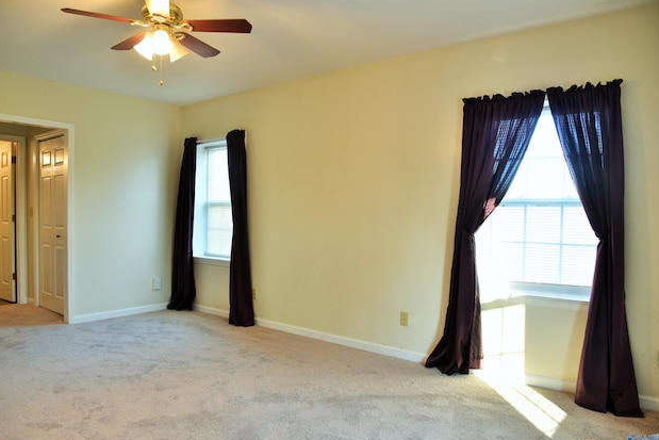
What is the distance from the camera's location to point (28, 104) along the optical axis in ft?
14.0

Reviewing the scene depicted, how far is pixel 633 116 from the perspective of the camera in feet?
8.76

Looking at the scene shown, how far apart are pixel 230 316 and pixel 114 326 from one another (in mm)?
1197

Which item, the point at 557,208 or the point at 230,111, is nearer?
the point at 557,208

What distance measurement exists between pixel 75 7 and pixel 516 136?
3.11 meters

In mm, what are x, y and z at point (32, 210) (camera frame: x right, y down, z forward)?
(-3819, -123, 5436)

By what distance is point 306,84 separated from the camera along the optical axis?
4176 mm

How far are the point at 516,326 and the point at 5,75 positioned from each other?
510 cm

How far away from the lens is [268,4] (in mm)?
2692

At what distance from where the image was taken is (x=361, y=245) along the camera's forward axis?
3790mm

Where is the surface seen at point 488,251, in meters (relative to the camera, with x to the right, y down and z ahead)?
(1.21, 0.24, 3.22)

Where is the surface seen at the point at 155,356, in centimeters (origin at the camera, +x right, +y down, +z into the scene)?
(-144, 114, 352)

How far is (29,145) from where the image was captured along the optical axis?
5458mm

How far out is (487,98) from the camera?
3118mm

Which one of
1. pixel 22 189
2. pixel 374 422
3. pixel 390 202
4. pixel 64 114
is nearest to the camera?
pixel 374 422

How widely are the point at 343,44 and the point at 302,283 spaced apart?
2232mm

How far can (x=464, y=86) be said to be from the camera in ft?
10.7

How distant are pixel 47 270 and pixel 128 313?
1185 millimetres

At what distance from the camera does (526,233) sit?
10.1 ft

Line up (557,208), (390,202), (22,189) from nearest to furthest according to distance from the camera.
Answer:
1. (557,208)
2. (390,202)
3. (22,189)

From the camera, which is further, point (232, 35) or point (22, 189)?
point (22, 189)

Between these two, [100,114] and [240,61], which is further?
[100,114]

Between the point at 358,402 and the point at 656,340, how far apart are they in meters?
1.89
